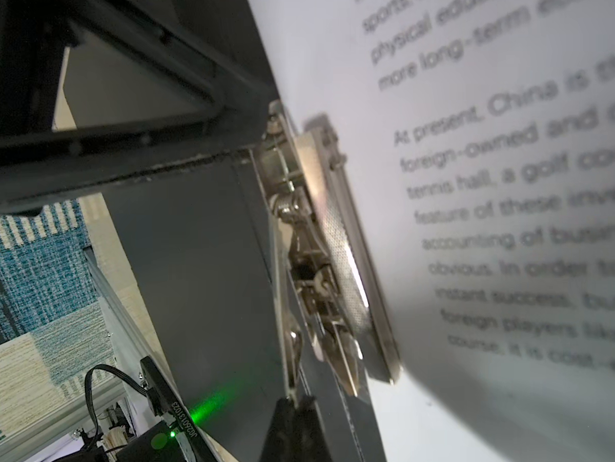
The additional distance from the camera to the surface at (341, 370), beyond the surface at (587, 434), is 49mm.
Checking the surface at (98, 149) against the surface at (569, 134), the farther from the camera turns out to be the surface at (98, 149).
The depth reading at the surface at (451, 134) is 67mm.
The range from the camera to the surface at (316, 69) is 84mm.
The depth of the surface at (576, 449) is 79mm.
